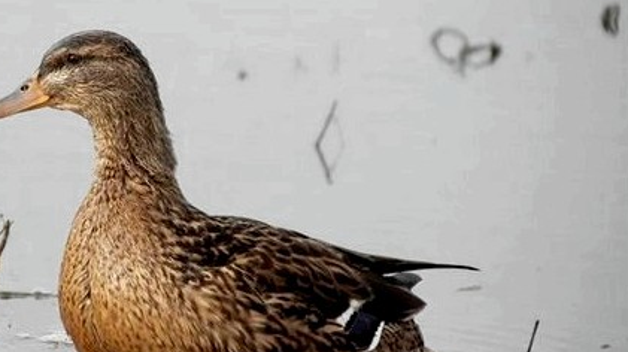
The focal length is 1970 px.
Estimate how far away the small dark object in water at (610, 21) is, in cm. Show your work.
Edge pixels: (613, 2), (610, 35)
True size ≈ 26.7 cm
Size in pixels = sqrt((613 - 610)^2 + (35 - 2)^2) = 33 px
Depth = focal length * true size / size in pixels = 1970 * 26.7 / 33 = 1593.9 cm
